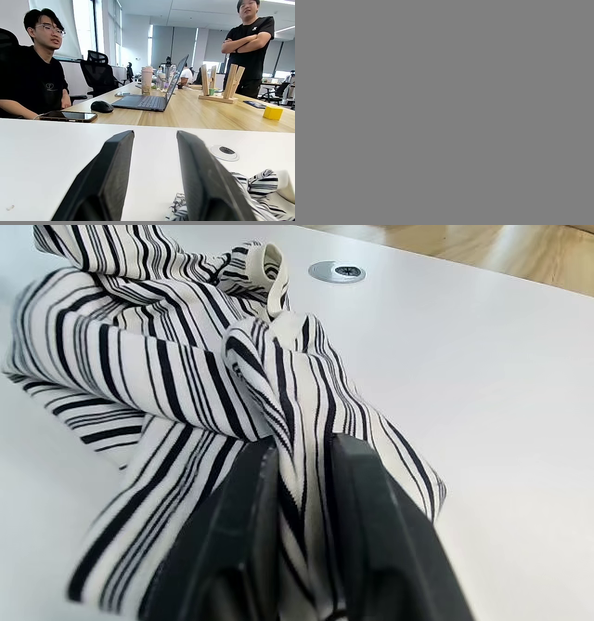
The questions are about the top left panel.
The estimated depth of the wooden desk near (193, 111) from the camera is 22.6in.
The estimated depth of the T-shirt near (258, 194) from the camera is 6.5in.
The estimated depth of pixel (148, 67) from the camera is 33.5in.
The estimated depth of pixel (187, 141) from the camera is 3.0in.
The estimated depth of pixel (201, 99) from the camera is 32.9in.
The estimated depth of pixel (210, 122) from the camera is 17.8in.
